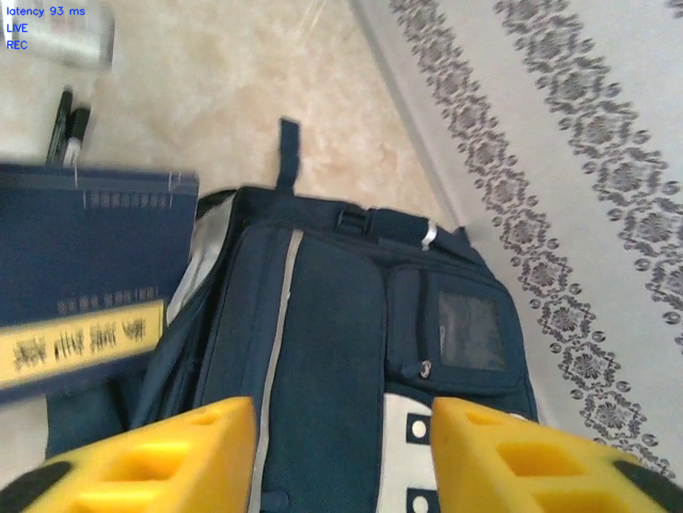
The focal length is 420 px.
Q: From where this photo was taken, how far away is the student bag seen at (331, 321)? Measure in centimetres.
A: 35.7
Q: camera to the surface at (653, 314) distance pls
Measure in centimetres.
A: 43.8
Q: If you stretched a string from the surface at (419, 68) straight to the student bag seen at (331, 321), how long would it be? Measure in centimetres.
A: 46.5
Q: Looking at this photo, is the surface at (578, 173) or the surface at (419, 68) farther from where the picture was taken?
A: surface at (419, 68)
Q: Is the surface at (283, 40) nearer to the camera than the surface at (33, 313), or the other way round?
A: surface at (33, 313)
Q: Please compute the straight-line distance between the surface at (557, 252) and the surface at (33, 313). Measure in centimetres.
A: 51.8
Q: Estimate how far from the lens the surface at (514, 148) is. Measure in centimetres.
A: 53.8
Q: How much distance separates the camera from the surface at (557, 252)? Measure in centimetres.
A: 51.1
